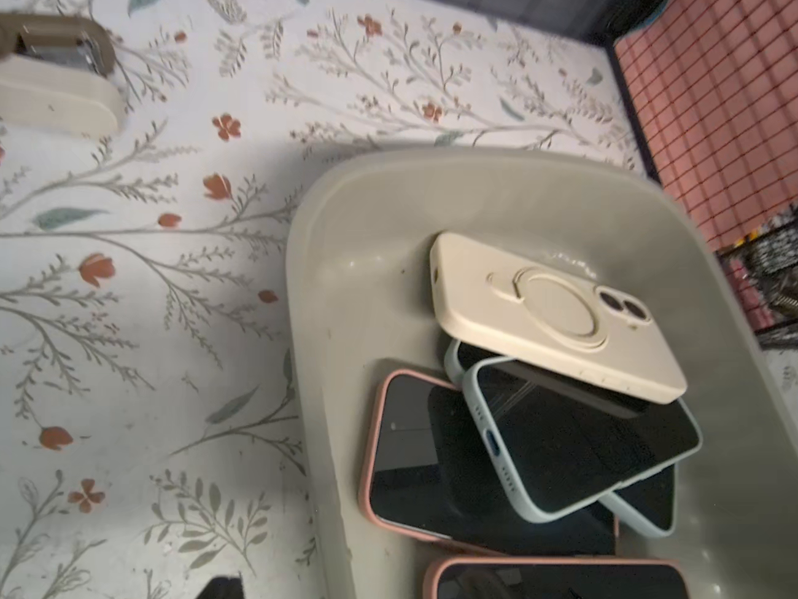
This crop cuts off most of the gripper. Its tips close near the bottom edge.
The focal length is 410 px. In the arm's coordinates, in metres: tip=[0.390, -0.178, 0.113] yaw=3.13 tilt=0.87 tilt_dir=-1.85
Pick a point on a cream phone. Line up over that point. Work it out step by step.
Cream phone: pixel (515, 306)
Where the gripper would land: (280, 563)
Gap right in the picture ≈ 0.113 m
Gap up in the picture ≈ 0.116 m
Picture right, in the arm's axes = (cos(yaw), sin(yaw)) = (cos(3.13), sin(3.13)) = (-1.000, 0.012)
Picture up, in the arm's axes = (-sin(yaw), cos(yaw)) = (-0.012, -1.000)
Move = gap right × picture right + gap up × picture up = 0.113 × (-1.000, 0.012) + 0.116 × (-0.012, -1.000) = (-0.114, -0.115) m
Goal = tip + move = (0.390, -0.178) + (-0.114, -0.115) = (0.276, -0.293) m
Distance to move = √((-0.114)² + (-0.115)²) = 0.162 m
Lined up to begin with (within 0.02 m)? 0.162 ≥ 0.02, so no
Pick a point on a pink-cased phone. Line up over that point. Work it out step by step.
Pink-cased phone: pixel (445, 563)
Where the gripper would land: (280, 563)
Gap right in the picture ≈ 0.065 m
Gap up in the picture ≈ 0.001 m
Picture right, in the arm's axes = (cos(yaw), sin(yaw)) = (cos(3.13), sin(3.13)) = (-1.000, 0.012)
Picture up, in the arm's axes = (-sin(yaw), cos(yaw)) = (-0.012, -1.000)
Move = gap right × picture right + gap up × picture up = 0.065 × (-1.000, 0.012) + 0.001 × (-0.012, -1.000) = (-0.065, 0.000) m
Goal = tip + move = (0.390, -0.178) + (-0.065, 0.000) = (0.325, -0.178) m
Distance to move = √((-0.065)² + 0.000²) = 0.065 m
Lined up to begin with (within 0.02 m)? 0.065 ≥ 0.02, so no
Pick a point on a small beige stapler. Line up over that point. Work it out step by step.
Small beige stapler: pixel (36, 61)
Where the gripper would land: (280, 563)
Gap right in the picture ≈ -0.127 m
Gap up in the picture ≈ 0.202 m
Picture right, in the arm's axes = (cos(yaw), sin(yaw)) = (cos(3.13), sin(3.13)) = (-1.000, 0.012)
Picture up, in the arm's axes = (-sin(yaw), cos(yaw)) = (-0.012, -1.000)
Move = gap right × picture right + gap up × picture up = -0.127 × (-1.000, 0.012) + 0.202 × (-0.012, -1.000) = (0.125, -0.204) m
Goal = tip + move = (0.390, -0.178) + (0.125, -0.204) = (0.515, -0.382) m
Distance to move = √(0.125² + (-0.204)²) = 0.239 m
Lined up to begin with (within 0.02 m)? 0.239 ≥ 0.02, so no
